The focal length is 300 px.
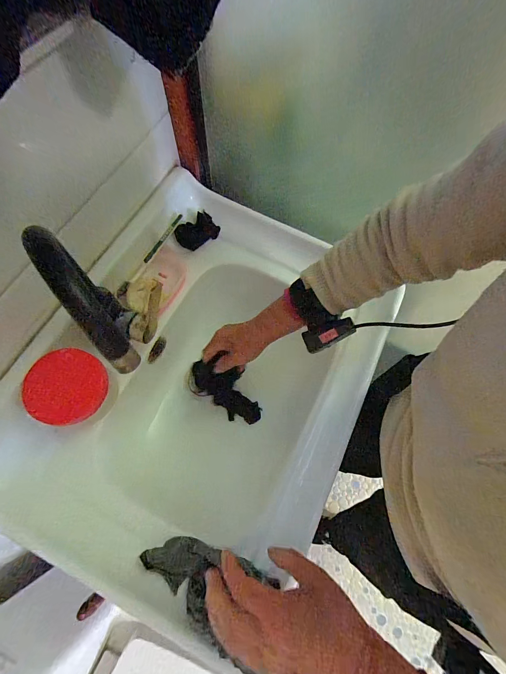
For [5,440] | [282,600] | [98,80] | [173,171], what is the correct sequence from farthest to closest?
[173,171] → [5,440] → [98,80] → [282,600]

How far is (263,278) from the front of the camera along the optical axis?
57.6 cm

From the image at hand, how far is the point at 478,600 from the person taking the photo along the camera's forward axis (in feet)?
0.63

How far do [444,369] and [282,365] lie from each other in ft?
1.20

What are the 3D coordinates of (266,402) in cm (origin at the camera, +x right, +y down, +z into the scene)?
(2.7, 12.9, 59.7)

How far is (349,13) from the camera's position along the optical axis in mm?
284

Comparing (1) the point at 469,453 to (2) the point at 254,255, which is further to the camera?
(2) the point at 254,255

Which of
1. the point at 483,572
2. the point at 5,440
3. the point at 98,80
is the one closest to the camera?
the point at 483,572

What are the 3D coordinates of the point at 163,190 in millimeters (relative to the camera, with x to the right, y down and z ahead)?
(-158, -261, 539)

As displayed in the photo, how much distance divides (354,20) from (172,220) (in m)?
0.37

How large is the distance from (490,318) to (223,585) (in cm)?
33.4

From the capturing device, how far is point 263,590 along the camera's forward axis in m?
0.29

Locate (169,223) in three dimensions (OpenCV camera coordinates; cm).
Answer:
(-15.1, -20.5, 55.2)

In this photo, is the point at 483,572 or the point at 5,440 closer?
the point at 483,572

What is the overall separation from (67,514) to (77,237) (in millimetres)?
410

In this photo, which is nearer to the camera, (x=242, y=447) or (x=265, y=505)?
(x=265, y=505)

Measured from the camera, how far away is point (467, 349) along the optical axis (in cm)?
24.2

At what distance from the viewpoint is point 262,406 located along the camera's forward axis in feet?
1.95

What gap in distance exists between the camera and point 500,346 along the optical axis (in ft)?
0.69

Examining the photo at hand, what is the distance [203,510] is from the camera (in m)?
0.46

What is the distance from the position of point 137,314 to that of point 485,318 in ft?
1.38

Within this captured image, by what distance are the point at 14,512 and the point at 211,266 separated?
1.510ft

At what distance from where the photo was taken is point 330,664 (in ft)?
0.80
